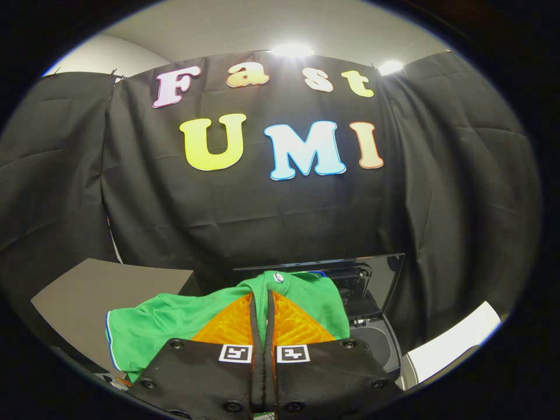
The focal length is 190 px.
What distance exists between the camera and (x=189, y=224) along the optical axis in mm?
845

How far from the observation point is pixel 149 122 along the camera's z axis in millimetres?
709

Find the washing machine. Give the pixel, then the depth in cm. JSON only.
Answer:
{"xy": [375, 343], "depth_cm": 30.3}

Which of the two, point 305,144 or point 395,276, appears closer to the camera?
point 395,276

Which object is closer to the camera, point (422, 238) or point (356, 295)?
point (356, 295)

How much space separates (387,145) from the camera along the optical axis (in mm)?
905

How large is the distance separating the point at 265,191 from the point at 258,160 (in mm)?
170

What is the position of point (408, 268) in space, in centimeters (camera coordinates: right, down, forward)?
(70.5, 34.6, 82.1)

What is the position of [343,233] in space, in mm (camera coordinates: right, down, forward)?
(329, 132, 935)

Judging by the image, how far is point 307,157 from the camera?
2.834 ft

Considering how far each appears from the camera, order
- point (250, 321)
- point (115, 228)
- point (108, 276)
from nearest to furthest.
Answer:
1. point (250, 321)
2. point (108, 276)
3. point (115, 228)

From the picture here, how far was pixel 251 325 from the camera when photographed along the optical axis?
0.275 feet

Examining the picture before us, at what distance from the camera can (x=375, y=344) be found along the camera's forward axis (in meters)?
0.30

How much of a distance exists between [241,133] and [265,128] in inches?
4.66

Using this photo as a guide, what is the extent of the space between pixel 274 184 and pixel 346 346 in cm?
84.1

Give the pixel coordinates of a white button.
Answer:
(278, 277)

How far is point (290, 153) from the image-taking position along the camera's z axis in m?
0.86

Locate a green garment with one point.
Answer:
(162, 329)

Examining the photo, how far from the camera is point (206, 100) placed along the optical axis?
2.596ft

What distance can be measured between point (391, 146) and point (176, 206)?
1204mm
